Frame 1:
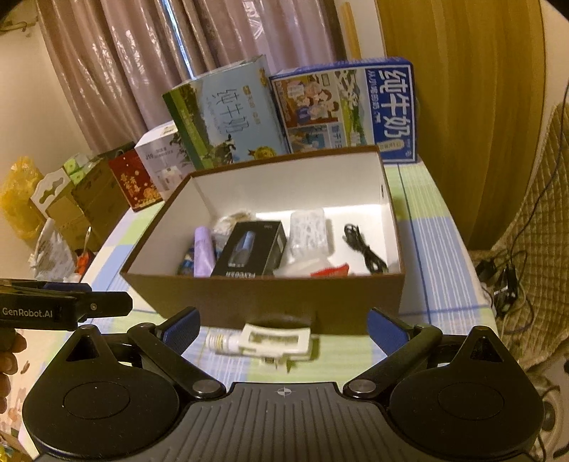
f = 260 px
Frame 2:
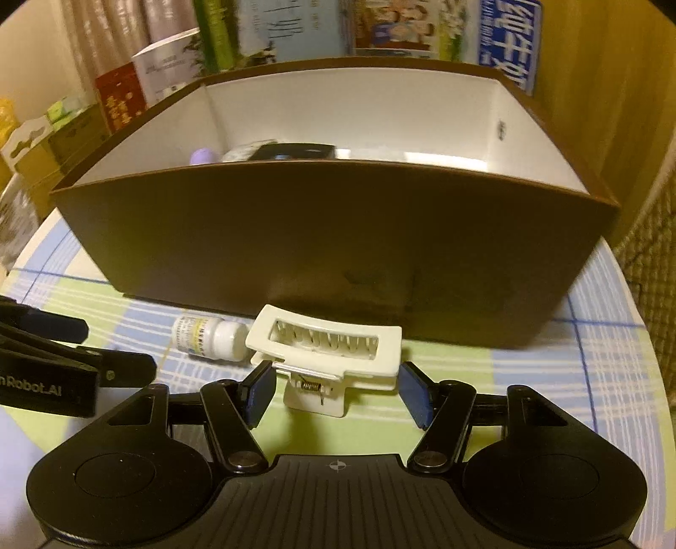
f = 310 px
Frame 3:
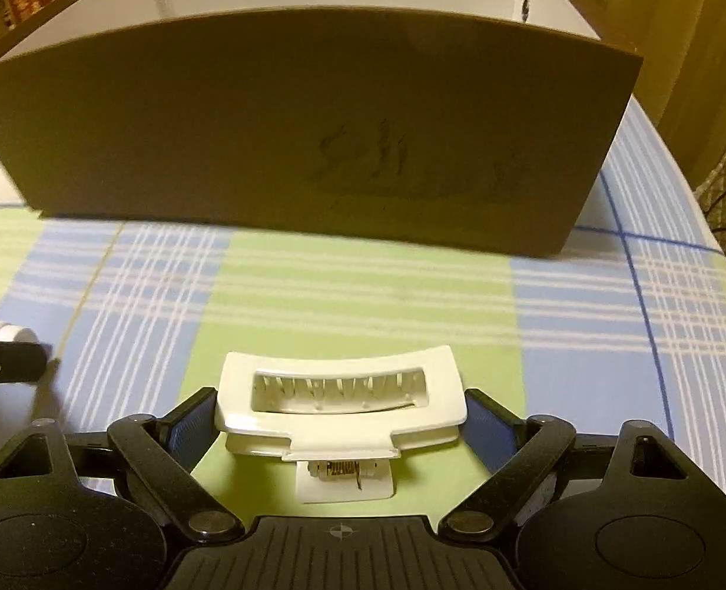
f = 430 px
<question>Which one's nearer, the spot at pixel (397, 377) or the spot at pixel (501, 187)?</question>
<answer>The spot at pixel (397, 377)</answer>
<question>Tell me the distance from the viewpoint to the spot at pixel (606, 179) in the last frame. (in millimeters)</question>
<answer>Approx. 254 millimeters</answer>
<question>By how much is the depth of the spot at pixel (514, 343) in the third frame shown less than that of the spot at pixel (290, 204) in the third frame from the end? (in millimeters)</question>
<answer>291 millimeters</answer>
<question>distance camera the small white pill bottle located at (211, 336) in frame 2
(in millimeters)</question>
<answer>Approx. 182 millimeters</answer>
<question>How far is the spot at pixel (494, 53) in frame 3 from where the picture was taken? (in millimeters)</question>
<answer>Approx. 132 millimeters</answer>
